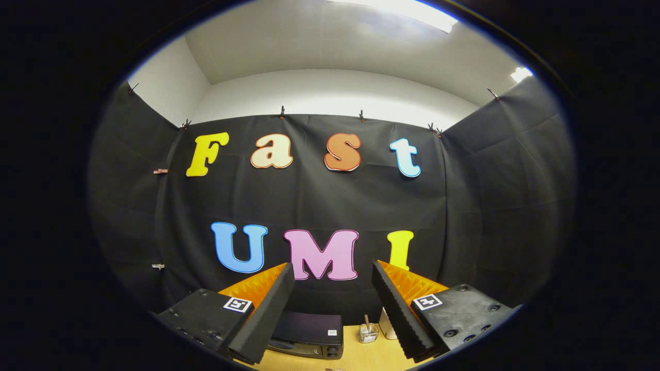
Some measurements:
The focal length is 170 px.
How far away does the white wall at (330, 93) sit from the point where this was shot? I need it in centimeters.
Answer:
Approx. 169.0 cm
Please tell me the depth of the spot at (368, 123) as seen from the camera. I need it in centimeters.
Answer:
Approx. 102.7 cm
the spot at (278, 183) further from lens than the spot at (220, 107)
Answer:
No
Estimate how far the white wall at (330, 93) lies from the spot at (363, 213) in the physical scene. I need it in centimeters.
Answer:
Approx. 171.6 cm
